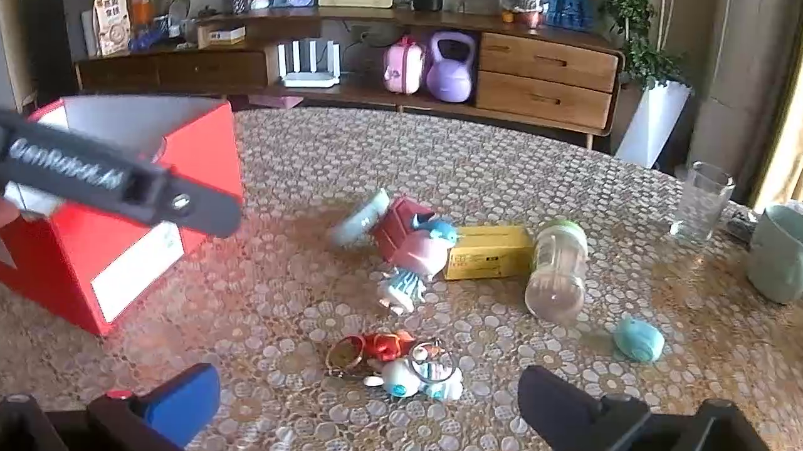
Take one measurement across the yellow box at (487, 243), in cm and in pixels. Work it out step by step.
True size: about 4.2 cm
Opposite edges: (487, 225), (489, 277)
Apparent size = sqrt((489 - 487)^2 + (277 - 225)^2) = 52 px
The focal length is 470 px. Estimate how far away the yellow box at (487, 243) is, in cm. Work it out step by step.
Depth = focal length * true size / apparent size = 470 * 4.2 / 52 = 38.0 cm
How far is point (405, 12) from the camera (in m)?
1.68
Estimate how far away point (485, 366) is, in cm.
29.7
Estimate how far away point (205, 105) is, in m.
0.41
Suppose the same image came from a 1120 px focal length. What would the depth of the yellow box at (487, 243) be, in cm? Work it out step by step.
Depth = focal length * true size / apparent size = 1120 * 4.2 / 52 = 90.5 cm
